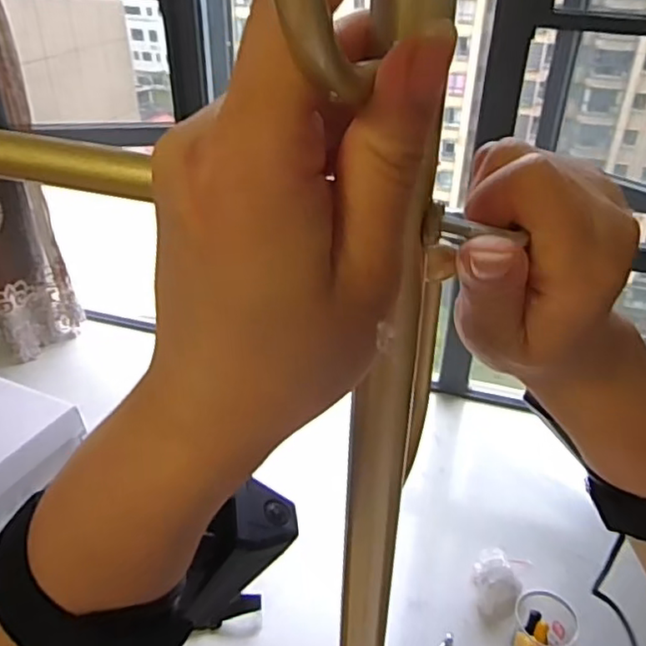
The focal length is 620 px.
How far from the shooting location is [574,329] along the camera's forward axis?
18.8cm

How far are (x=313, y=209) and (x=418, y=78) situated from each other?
34mm

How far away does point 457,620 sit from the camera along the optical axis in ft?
3.475

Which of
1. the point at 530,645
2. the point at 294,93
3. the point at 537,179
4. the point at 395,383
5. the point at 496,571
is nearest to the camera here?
the point at 294,93

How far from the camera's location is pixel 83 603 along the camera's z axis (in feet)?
0.603

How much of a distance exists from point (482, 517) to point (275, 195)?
140.1cm

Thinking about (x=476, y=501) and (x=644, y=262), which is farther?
(x=476, y=501)

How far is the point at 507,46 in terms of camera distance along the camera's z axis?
1097 mm

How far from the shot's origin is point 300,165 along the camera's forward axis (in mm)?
125

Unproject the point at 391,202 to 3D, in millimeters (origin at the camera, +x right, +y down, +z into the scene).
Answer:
(15, -26, 135)

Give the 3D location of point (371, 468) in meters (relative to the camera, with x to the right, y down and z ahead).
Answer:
(0.018, 0.053, 0.223)

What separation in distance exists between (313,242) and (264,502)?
14.7cm

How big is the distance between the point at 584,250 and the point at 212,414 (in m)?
0.113

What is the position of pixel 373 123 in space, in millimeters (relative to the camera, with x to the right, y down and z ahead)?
(11, -41, 129)

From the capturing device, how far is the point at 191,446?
0.153 metres

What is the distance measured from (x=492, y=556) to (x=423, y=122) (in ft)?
3.422

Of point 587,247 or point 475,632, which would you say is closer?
point 587,247

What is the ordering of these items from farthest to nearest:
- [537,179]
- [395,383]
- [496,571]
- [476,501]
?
1. [476,501]
2. [496,571]
3. [395,383]
4. [537,179]

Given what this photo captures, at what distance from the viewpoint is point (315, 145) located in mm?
130

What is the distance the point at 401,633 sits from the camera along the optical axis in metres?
1.060

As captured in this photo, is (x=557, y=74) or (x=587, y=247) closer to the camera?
(x=587, y=247)

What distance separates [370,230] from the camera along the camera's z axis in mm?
135

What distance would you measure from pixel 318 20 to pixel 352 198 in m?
0.039
